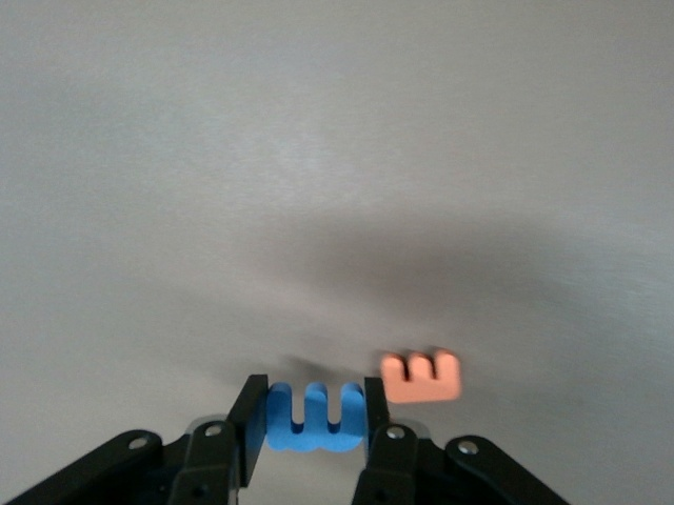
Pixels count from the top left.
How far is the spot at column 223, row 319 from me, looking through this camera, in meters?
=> 0.189 m
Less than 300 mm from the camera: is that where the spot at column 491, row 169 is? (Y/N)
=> Y
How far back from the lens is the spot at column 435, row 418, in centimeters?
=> 18.4 cm
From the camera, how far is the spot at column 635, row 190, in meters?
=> 0.165 m
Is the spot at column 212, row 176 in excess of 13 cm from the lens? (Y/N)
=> Y
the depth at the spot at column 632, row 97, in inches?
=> 6.3 in
